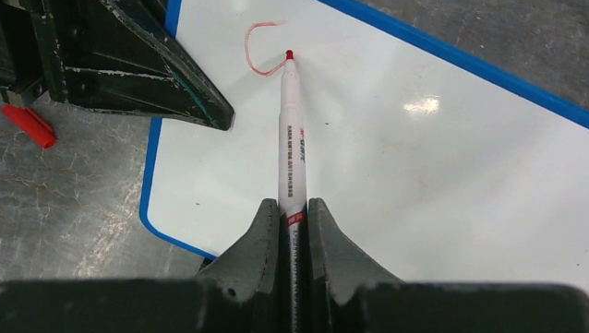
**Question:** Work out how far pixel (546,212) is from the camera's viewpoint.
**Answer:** Roughly 208 mm

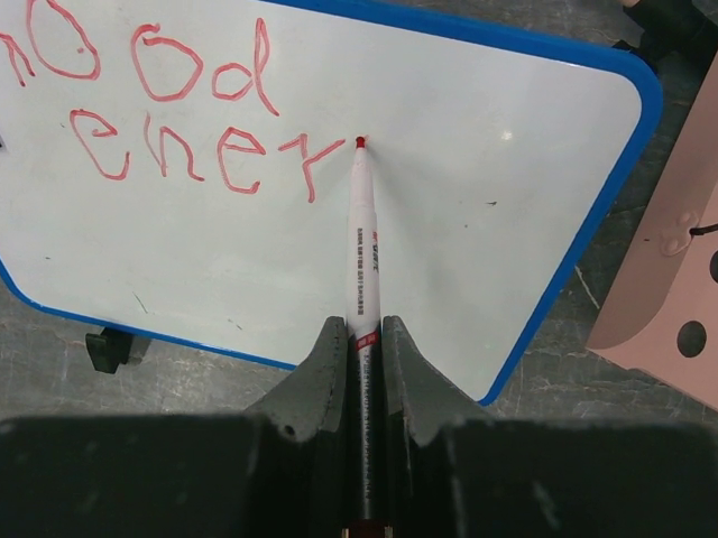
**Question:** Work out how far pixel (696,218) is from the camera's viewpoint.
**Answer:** Roughly 203 mm

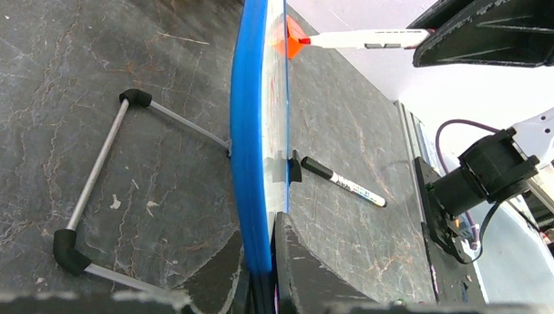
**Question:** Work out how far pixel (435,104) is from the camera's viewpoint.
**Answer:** Roughly 876 mm

